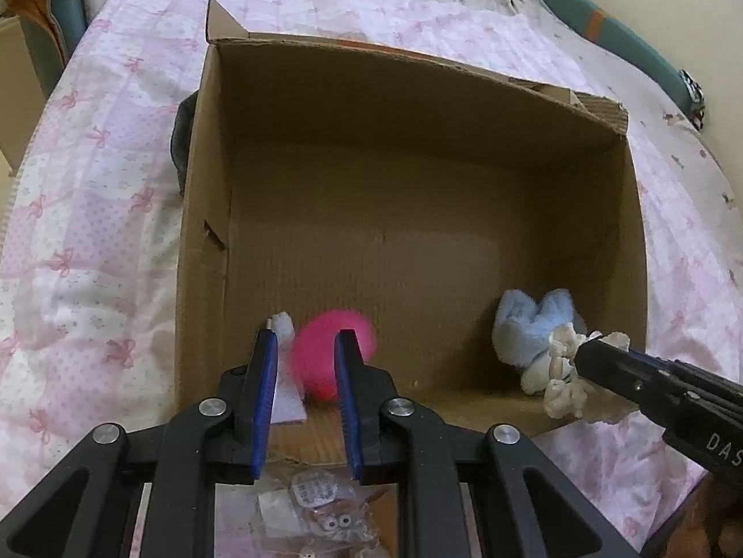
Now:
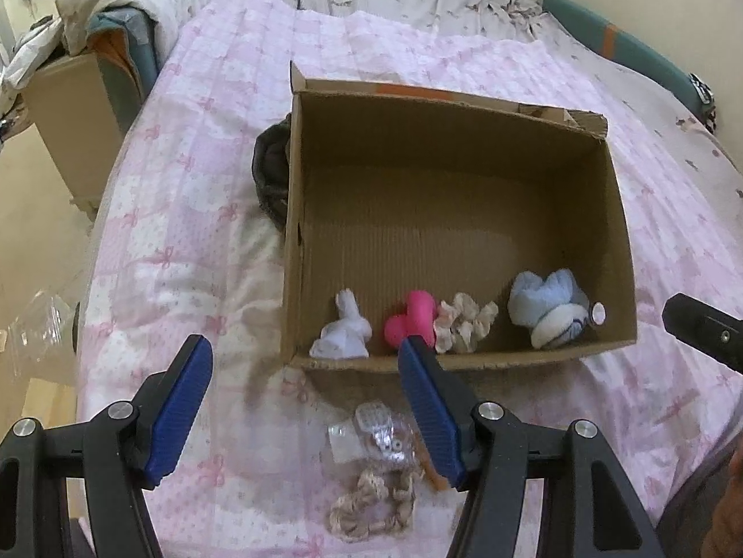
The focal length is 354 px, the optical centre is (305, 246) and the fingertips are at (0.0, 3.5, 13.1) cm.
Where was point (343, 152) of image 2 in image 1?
[283, 124]
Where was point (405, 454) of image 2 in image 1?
[354, 529]
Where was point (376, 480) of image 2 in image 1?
out of view
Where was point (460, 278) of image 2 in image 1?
[430, 298]
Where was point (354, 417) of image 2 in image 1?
[291, 488]
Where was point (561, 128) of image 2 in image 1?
[567, 111]
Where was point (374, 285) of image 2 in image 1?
[319, 307]
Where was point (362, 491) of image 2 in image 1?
out of view
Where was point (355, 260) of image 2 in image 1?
[295, 272]
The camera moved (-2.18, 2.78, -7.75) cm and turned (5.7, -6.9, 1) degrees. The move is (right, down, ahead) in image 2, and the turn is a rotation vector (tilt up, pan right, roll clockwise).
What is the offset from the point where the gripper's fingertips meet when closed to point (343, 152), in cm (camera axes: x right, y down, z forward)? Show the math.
Same point in image 1: (283, 124)
Lens distortion: too large to triangulate
Estimated depth ≈ 30.6 cm
Right of the camera ≈ 3.4 cm
Down from the camera ≈ -8.4 cm
From the fingertips = (right, down, depth) − fingertips = (3.4, -8.4, 30.6) − (0.0, 3.5, 13.1) = (3.4, -11.9, 17.5) cm
Between the fingers? no
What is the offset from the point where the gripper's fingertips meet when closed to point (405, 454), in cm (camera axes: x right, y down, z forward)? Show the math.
Same point in image 1: (354, 529)
Lens distortion: too large to triangulate
Estimated depth ≈ 20.5 cm
Right of the camera ≈ 6.8 cm
Down from the camera ≈ 14.2 cm
From the fingertips = (right, down, depth) − fingertips = (6.8, 14.2, 20.5) − (0.0, 3.5, 13.1) = (6.8, 10.7, 7.4) cm
Between the fingers? no
